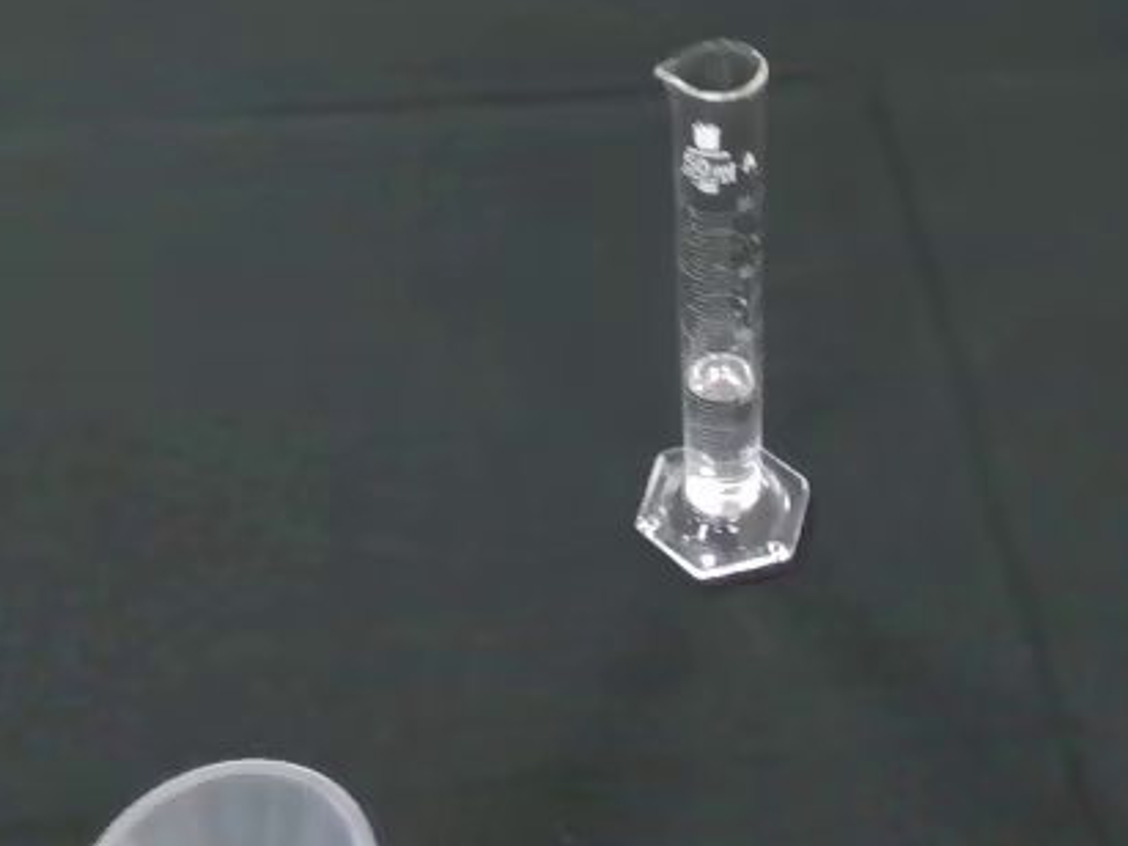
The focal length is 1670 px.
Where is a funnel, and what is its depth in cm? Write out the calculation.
Position in the image: (229, 808)
Endpoints: (133, 803), (358, 803)
Size in pixels = 358 - 133 = 225 px
Actual size ≈ 5.0 cm
Distance from the camera = focal length · actual size / size in pixels = 1670 · 5.0 / 225 = 37.1 cm
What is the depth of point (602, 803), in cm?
51.3
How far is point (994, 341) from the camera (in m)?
0.656
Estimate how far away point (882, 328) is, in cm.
66.2
